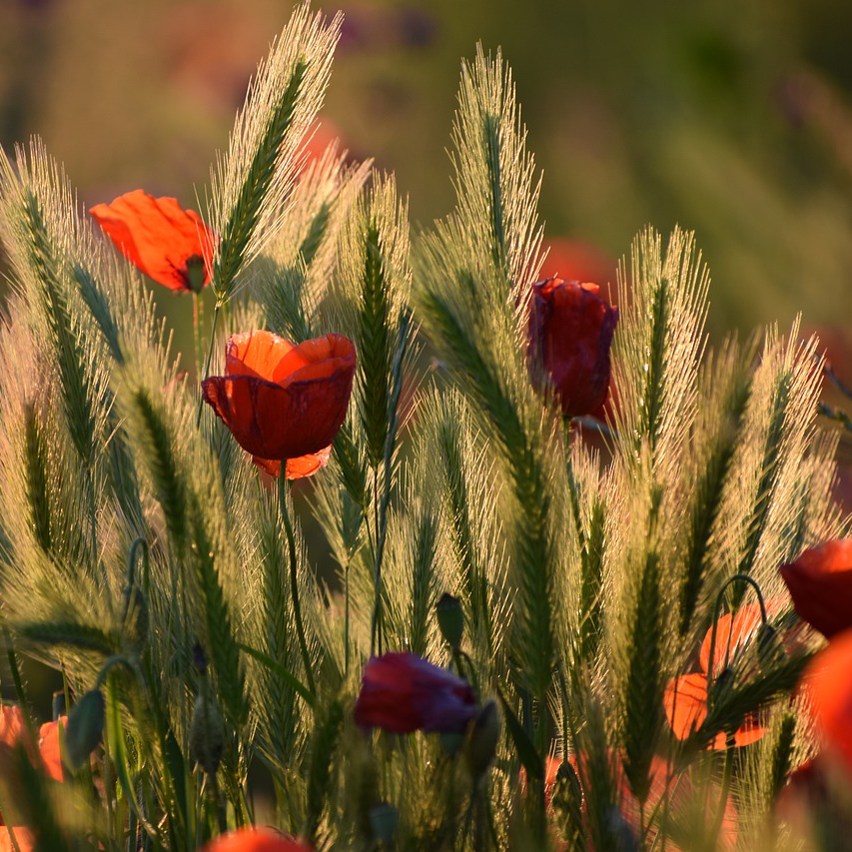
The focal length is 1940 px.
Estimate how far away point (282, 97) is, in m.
0.741
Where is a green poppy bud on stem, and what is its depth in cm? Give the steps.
Pixel: (84, 728)
Endpoints: (72, 768), (97, 689)
Size in pixels = sqrt((97 - 72)^2 + (768 - 689)^2) = 83 px
True size ≈ 2.6 cm
Distance = focal length * true size / size in pixels = 1940 * 2.6 / 83 = 60.8 cm
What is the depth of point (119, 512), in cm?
74.8
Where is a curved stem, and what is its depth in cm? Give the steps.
Pixel: (295, 577)
Endpoints: (282, 462), (313, 695)
Size in pixels = sqrt((313 - 282)^2 + (695 - 462)^2) = 235 px
True size ≈ 8.6 cm
Distance = focal length * true size / size in pixels = 1940 * 8.6 / 235 = 71.0 cm
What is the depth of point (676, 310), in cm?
69.9
